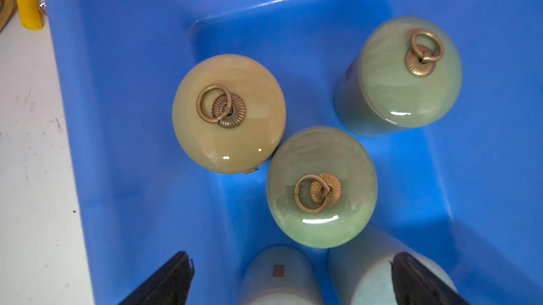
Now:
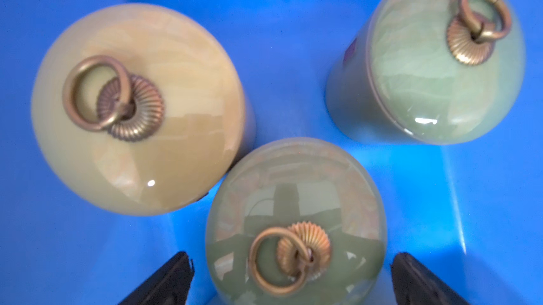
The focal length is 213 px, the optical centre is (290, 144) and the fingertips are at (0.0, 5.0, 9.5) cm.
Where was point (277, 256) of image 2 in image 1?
[310, 192]
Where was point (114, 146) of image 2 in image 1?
[220, 131]
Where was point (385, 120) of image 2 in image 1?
[373, 114]
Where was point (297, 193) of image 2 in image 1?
[320, 157]
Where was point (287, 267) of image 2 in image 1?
[315, 198]
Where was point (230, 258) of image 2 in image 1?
[284, 192]
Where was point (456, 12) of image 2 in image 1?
[409, 46]
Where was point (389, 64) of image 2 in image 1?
[371, 79]
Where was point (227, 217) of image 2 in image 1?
[280, 171]
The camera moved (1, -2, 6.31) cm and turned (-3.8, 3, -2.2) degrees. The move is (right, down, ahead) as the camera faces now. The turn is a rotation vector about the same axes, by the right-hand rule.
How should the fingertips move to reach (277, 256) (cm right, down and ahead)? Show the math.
Match in image 1: (310, 192)
Lens distortion: small
Without the rotation = (310, 192) rotated by (3.8, -3, 2.2) degrees = (297, 178)
Disparity in y = 178 - 256 = -78 px
Pixels from centre = 178 - 144 = 34 px
Depth = (focal length · move down - pixels from centre · move ahead) / disparity = (213 · (-2) - 34 · 6.31) / (-78) = (-426 - 214.54) / (-78) = -640.54 / (-78) = 8.2 cm
Right of the camera ≈ -0.5 cm
Down from the camera ≈ 4.1 cm
From the fingertips = (right, down, depth) - fingertips = (-0.5, 4.1, 8.2) - (0.0, 5.0, 9.5) = (-0.5, -0.9, -1.3) cm
Would closing now pinch that exact spot? maybe
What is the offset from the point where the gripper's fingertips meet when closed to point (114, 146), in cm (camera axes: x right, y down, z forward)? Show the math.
Match in image 1: (220, 131)
Lens distortion: small
Without the rotation = (220, 131) rotated by (3.8, -3, 2.2) degrees = (208, 113)
Disparity in x = 208 - 114 = 94 px
Pixels from centre = 208 - 290 = -82 px
Depth = (focal length · move right - pixels from centre · move ahead) / disparity = (213 · 1 - (-82) · 6.31) / 94 = (213 - (-517.42)) / 94 = 730.42 / 94 = 7.8 cm
Right of the camera = (x - centre x) · depth / focal length = (114 - 290) · 7.8 / 213 = -6.4 cm
Down from the camera = (y - centre y) · depth / focal length = (146 - 144) · 7.8 / 213 = 0.1 cm
From the fingertips = (right, down, depth) - fingertips = (-6.4, 0.1, 7.8) - (0.0, 5.0, 9.5) = (-6.4, -4.9, -1.7) cm
Would closing now pinch that exact spot? no
